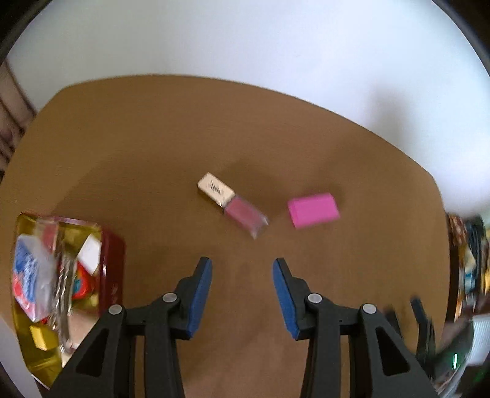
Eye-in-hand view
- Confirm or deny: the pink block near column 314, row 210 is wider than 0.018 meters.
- Yes.
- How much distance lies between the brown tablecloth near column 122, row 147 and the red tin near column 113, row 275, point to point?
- Approx. 0.186 meters.
